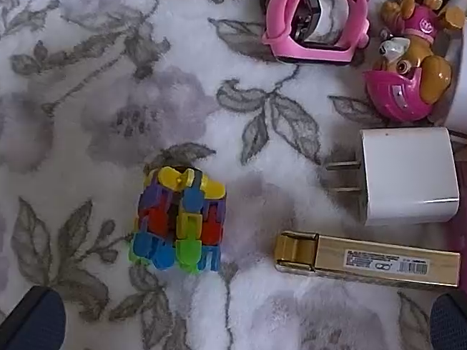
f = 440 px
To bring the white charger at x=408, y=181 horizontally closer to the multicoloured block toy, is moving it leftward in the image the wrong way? no
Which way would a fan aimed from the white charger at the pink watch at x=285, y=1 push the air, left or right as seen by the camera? left
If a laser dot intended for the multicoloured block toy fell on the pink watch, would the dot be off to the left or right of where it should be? right
